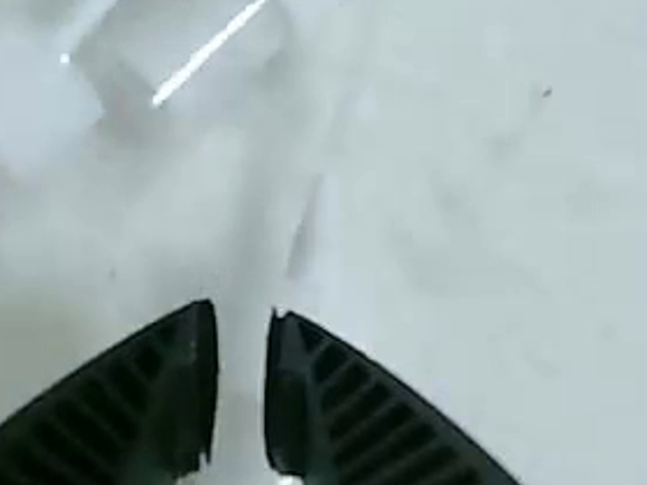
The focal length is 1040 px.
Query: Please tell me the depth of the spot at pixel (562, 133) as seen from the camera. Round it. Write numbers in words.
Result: Nineteen centimetres.
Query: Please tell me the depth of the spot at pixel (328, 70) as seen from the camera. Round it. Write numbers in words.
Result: Eighteen centimetres.
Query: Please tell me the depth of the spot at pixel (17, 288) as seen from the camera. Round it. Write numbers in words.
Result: Sixteen centimetres.
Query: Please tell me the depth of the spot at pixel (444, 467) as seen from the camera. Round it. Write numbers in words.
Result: Eleven centimetres.
